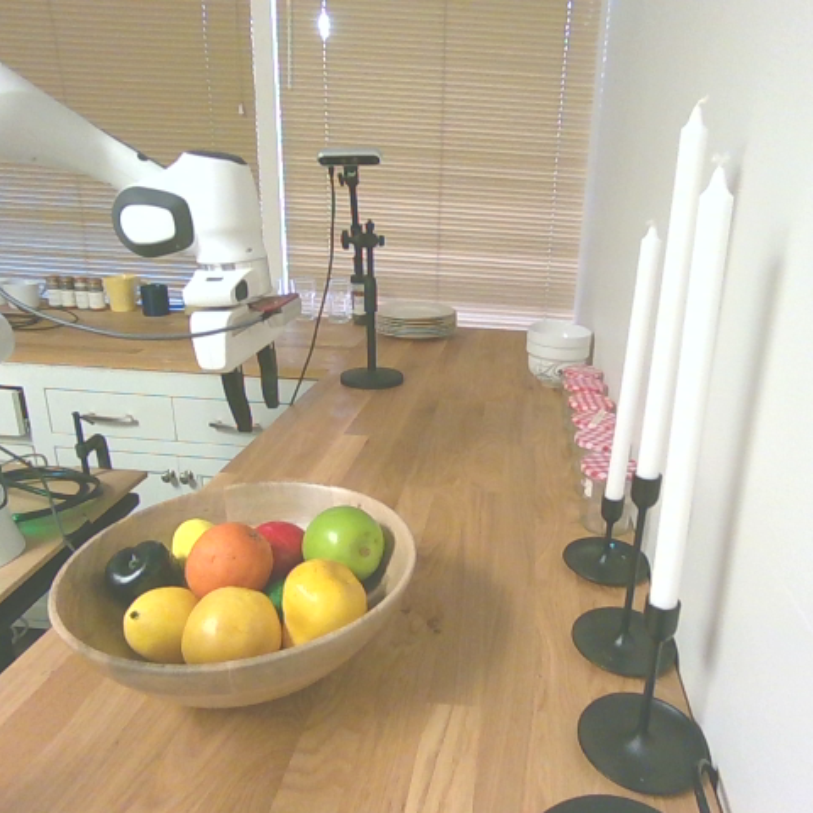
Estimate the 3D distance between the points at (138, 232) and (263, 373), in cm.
24.8
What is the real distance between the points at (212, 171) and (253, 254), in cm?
10.6
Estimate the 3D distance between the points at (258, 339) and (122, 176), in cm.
29.2
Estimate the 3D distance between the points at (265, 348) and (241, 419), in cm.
11.6
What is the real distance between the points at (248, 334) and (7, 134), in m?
0.36
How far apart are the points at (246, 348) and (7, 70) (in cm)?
43.1
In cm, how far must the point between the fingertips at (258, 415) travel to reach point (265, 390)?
4.7
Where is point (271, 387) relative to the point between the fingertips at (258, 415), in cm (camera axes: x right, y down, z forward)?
1.1, -4.2, 2.6
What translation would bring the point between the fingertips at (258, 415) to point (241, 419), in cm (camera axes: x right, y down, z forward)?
-0.6, 0.4, -5.1
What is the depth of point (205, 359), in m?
0.81
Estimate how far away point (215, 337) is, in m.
0.80
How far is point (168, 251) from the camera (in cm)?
82.3
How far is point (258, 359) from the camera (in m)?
0.96
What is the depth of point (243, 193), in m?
0.81
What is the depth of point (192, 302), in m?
0.80
